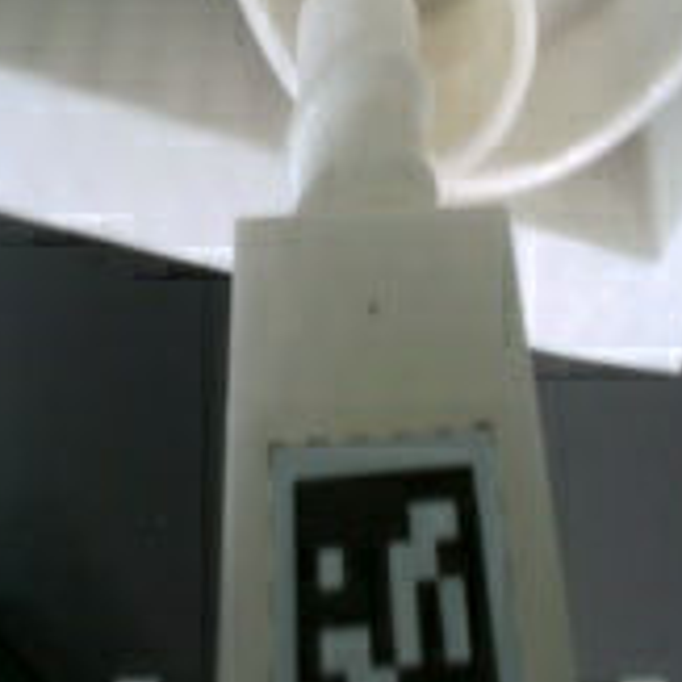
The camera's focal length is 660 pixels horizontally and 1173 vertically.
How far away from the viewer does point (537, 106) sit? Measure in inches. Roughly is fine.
Approximately 5 in.
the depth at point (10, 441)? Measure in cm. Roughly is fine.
The depth is 21 cm.
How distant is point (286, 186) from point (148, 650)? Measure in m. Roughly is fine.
Best guess: 0.18 m.
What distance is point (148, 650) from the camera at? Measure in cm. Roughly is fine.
I'd estimate 27 cm.
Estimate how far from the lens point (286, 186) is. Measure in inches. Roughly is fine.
The depth is 5 in.
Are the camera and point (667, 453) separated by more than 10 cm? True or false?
true
